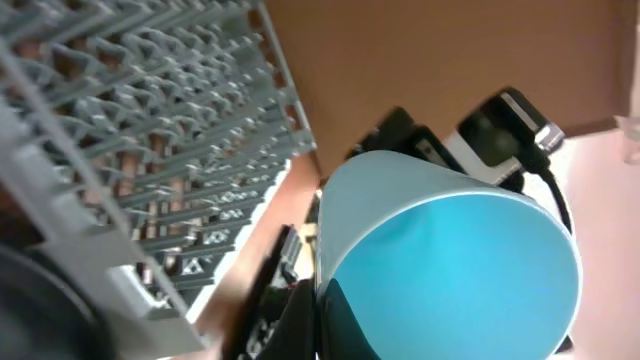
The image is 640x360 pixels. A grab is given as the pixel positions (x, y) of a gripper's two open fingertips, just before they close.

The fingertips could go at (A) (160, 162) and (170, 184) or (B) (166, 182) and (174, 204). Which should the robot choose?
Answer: A

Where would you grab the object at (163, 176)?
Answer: [[137, 181], [154, 209]]

